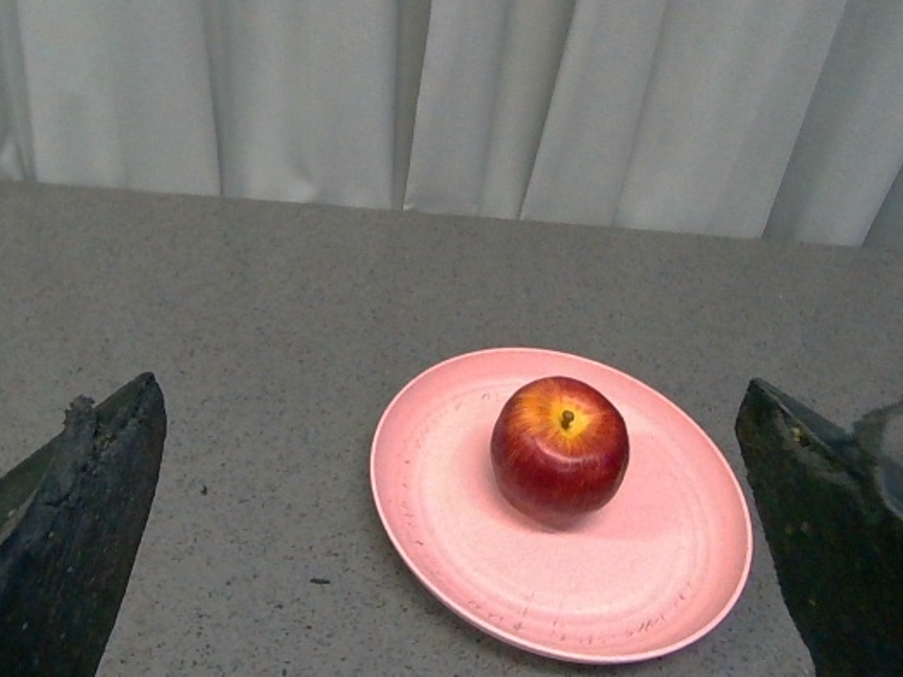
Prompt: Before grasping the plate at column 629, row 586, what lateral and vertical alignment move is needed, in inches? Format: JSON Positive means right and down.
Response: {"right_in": 5.1, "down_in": 10.8}

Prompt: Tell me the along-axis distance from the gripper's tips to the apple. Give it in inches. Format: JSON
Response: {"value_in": 7.8}

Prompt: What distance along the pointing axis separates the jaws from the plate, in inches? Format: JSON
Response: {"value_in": 6.4}

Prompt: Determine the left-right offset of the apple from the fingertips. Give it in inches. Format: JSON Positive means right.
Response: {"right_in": 3.5}

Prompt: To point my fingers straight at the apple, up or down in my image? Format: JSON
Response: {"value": "down"}

